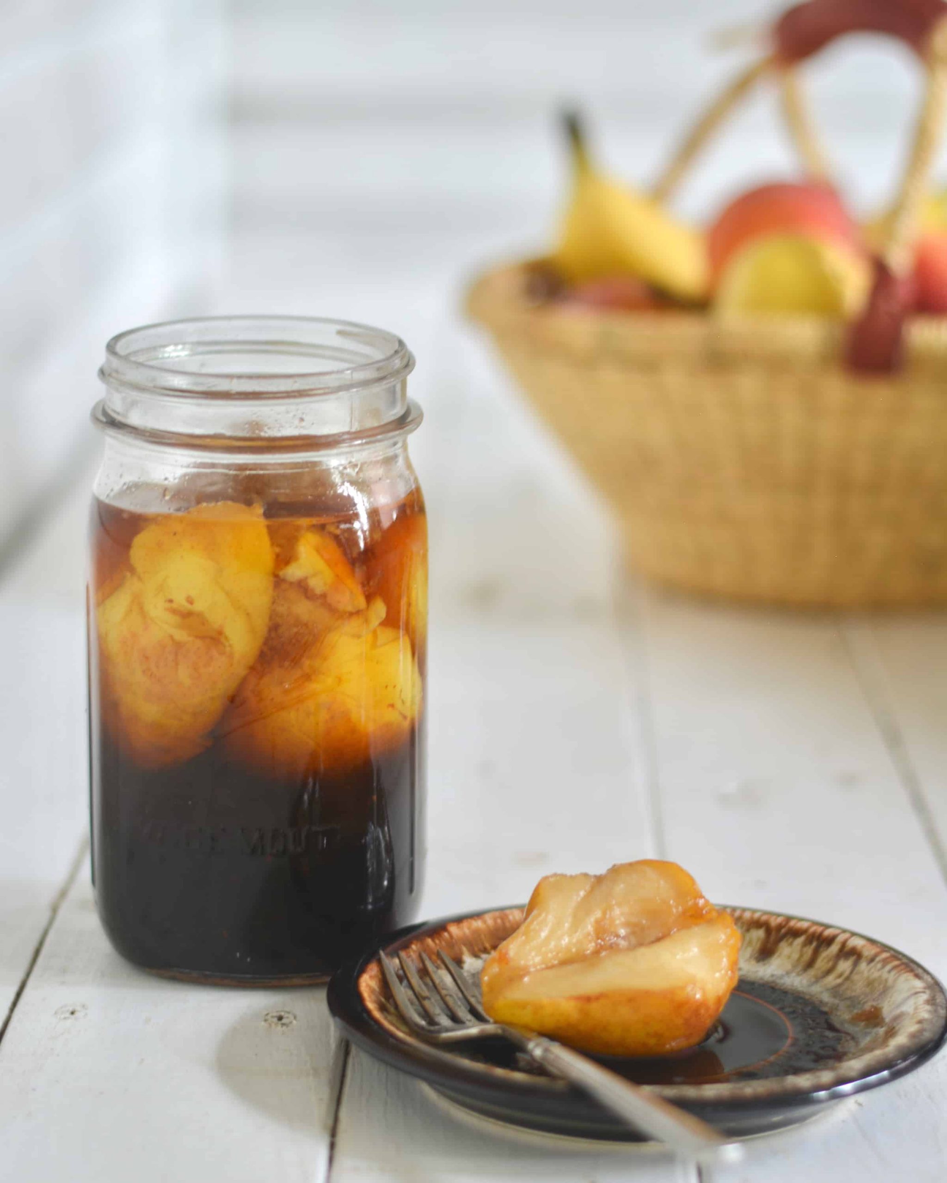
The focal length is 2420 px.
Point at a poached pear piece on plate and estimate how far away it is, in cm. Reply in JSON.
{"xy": [616, 961], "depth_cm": 61.3}
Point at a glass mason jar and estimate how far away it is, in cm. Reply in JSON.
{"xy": [255, 649], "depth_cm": 64.4}
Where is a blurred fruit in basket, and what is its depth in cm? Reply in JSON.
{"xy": [626, 234], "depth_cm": 111.3}
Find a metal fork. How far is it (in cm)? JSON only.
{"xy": [560, 1060], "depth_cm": 58.5}
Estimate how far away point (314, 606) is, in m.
0.645
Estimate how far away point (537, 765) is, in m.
0.873
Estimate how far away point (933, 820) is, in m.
0.828
